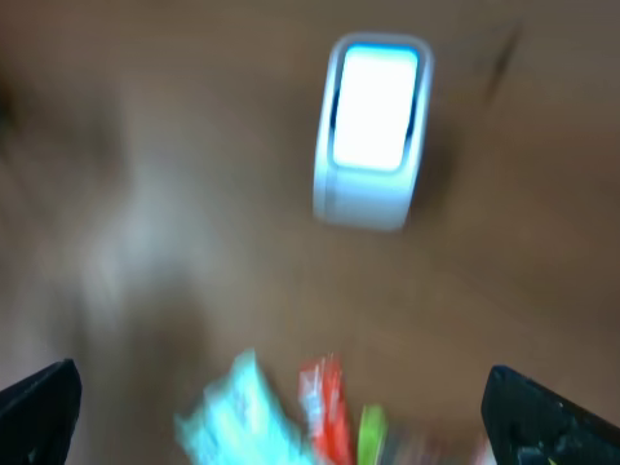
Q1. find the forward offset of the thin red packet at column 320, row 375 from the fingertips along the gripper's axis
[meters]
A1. The thin red packet is 0.188 meters ahead.

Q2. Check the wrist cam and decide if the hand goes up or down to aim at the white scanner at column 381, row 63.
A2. Up, toward the white scanner.

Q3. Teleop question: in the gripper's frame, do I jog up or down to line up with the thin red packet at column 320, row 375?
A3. It's down in the gripper's frame.

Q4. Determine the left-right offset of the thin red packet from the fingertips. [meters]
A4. Just about 0.031 meters right.

